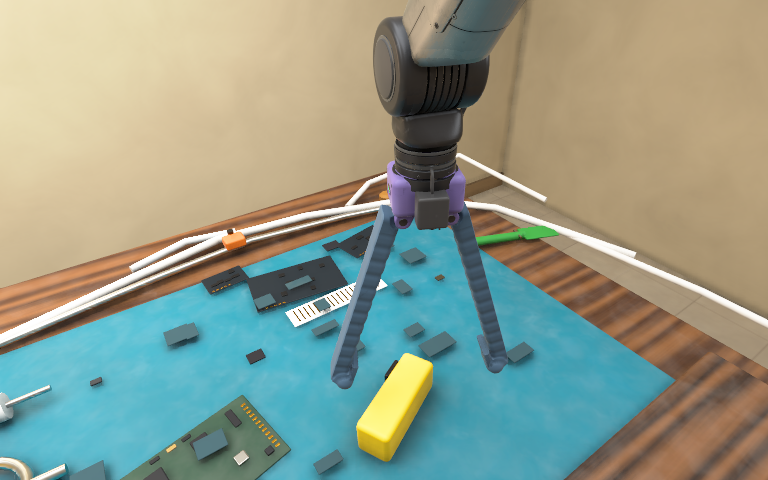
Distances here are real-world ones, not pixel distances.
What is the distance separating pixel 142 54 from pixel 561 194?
7.298ft

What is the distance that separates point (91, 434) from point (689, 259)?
2409mm

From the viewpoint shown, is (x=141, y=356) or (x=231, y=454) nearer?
(x=231, y=454)

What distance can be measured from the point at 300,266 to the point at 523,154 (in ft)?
6.992

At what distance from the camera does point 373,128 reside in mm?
2203

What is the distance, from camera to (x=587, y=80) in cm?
223.8

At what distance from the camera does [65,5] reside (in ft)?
4.423

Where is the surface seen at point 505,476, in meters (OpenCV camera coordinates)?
(0.172, 0.334, 0.615)

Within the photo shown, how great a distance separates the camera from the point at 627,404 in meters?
0.706

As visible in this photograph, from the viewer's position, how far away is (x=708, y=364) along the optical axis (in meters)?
0.750

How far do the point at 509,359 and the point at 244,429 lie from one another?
46.4 centimetres

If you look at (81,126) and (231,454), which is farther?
(81,126)

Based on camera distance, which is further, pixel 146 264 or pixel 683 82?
pixel 683 82

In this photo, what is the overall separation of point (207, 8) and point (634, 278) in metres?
2.205

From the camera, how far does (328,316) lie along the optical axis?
885 millimetres

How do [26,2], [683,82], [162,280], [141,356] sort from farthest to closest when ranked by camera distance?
[683,82], [26,2], [162,280], [141,356]

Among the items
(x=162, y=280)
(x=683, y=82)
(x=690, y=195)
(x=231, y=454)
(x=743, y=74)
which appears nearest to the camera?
(x=231, y=454)

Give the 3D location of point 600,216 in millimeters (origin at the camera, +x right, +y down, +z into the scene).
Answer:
(1210, -131, 2431)

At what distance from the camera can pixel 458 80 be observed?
37.6 cm

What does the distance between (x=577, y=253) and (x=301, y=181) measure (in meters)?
1.490

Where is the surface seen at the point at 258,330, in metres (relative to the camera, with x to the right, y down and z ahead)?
(-0.247, 0.178, 0.856)

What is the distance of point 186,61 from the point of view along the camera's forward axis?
160.2cm

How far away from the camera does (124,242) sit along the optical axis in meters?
1.778
